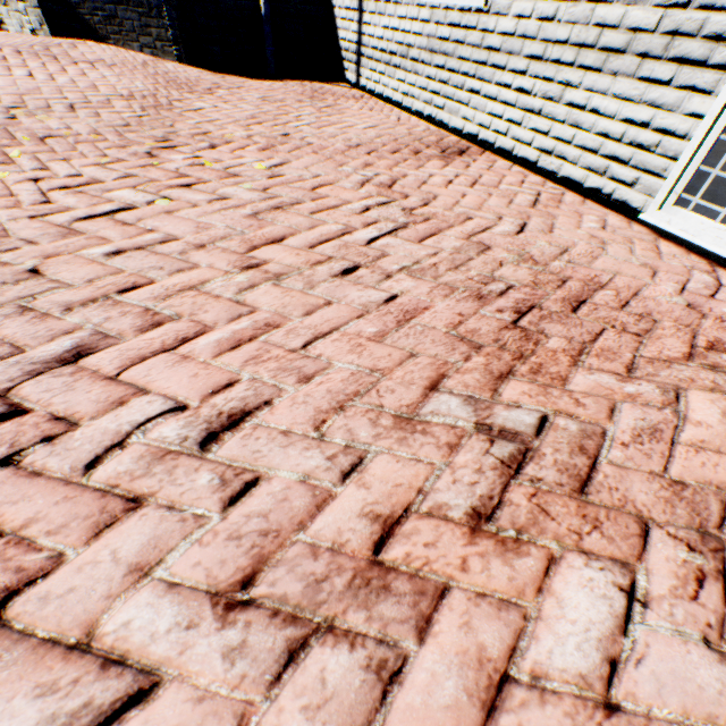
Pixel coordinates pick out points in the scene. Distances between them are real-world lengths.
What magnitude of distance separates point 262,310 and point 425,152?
2.87 metres

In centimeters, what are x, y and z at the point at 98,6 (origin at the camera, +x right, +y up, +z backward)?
(-374, 504, -512)

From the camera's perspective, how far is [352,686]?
0.78 meters

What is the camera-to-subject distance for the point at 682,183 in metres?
2.41

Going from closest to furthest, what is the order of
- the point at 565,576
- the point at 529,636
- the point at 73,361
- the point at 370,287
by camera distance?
the point at 529,636 → the point at 565,576 → the point at 73,361 → the point at 370,287

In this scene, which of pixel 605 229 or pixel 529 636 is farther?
pixel 605 229

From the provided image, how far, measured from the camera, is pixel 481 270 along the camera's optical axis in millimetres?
2055

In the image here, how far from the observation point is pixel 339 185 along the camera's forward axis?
9.01 ft

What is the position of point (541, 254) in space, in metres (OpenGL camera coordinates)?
(1.11, 0.67, -2.26)

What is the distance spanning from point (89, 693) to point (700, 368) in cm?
234

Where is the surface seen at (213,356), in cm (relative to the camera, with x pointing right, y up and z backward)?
(-58, 2, -142)

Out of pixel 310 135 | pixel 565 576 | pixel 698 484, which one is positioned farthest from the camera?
pixel 310 135

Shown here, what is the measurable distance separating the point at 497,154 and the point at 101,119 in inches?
150

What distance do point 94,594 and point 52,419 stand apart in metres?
0.60

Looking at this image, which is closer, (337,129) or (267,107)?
(337,129)

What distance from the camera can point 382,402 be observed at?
4.37ft

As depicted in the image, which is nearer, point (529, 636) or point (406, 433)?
point (529, 636)

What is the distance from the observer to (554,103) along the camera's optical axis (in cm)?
299

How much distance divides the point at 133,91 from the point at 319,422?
4846mm

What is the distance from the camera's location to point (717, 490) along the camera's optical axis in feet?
3.92

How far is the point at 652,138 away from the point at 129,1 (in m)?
6.72

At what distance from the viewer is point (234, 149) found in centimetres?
311

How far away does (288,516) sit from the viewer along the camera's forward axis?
3.33 feet
